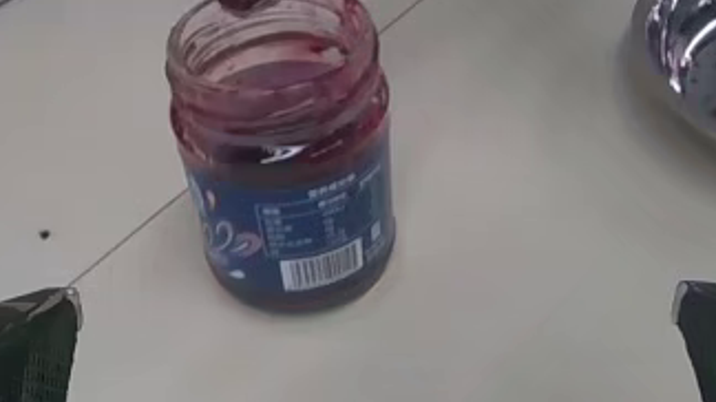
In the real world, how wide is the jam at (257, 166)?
5.2 centimetres
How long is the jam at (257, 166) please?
8.4 centimetres
